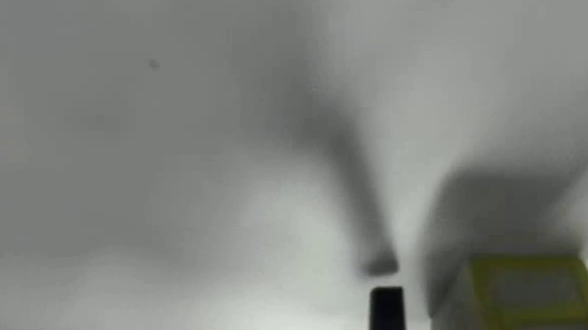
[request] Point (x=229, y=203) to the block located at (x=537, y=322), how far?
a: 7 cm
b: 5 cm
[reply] a
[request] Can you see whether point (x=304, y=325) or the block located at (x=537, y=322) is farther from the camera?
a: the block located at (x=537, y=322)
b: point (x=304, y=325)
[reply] b
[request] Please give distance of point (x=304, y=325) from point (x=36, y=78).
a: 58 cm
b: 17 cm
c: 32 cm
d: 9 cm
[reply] d
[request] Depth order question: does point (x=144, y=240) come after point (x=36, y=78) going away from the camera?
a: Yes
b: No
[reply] a
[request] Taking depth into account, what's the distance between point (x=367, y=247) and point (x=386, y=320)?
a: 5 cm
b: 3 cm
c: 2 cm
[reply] c
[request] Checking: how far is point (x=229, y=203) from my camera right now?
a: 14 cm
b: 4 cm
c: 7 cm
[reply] a
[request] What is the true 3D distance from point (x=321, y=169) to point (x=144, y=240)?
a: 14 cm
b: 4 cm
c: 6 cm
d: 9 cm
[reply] b
